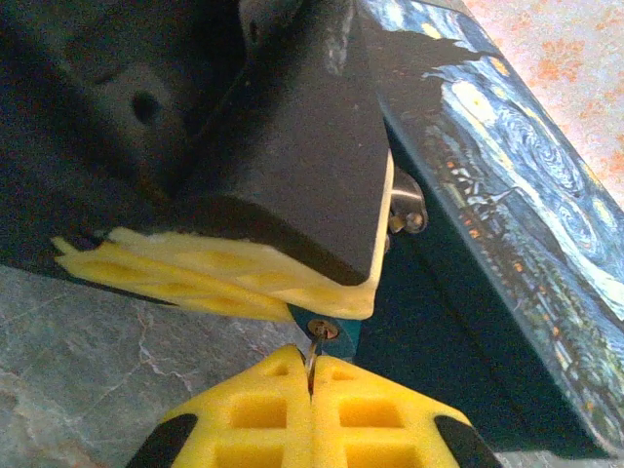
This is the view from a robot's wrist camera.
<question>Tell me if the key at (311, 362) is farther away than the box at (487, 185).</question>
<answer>Nope.</answer>
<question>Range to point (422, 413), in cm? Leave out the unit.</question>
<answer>6.5</answer>
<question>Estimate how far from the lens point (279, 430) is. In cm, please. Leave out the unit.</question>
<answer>6.1</answer>
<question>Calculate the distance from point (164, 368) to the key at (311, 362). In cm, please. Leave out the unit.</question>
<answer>5.8</answer>
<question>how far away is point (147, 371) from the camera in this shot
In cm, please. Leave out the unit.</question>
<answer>11.5</answer>
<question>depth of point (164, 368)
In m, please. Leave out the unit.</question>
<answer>0.118</answer>
